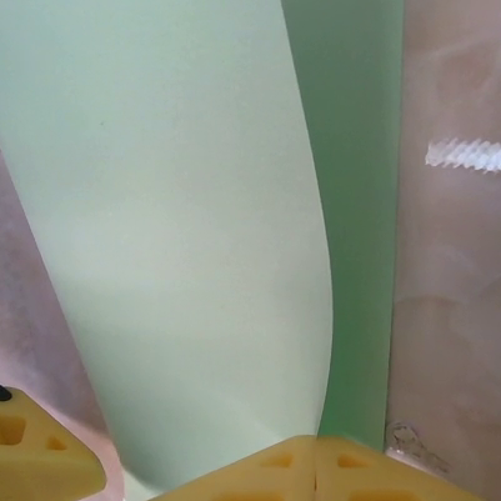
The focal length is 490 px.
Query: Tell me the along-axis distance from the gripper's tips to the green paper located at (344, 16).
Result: 2.1cm
